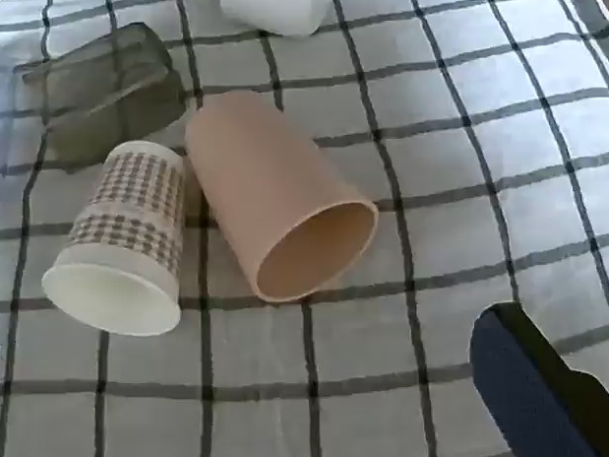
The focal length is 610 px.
(1) Given a 3 centimeters finger opening, is the patterned paper cup at (115, 272) too wide?
1: No
2: Yes
Solution: 2: Yes
(2) Given the tan cup at (258, 161), is the patterned paper cup at (115, 272) down or up from it in the picture?
1: up
2: down
Solution: 2: down
(3) Imagine someone sliding the patterned paper cup at (115, 272) over to the tan cup at (258, 161). Right or left, in the image?
1: left
2: right
Solution: 2: right
(4) is the tan cup at (258, 161) less than 3 centimeters across
1: Yes
2: No
Solution: 2: No
